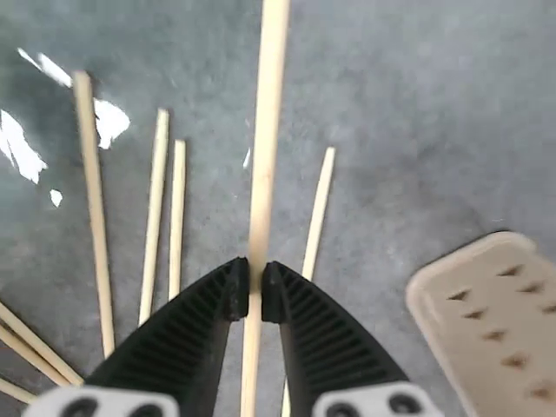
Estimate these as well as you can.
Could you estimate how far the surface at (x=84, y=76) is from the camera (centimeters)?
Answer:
18.1 cm
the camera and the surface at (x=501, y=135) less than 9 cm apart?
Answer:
nope
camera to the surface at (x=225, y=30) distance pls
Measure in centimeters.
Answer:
17.6 cm
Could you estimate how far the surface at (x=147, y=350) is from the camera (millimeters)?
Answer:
87 mm
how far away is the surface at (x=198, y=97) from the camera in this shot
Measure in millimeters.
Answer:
186 mm
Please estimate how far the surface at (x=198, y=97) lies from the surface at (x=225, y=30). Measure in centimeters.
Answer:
3.2 cm
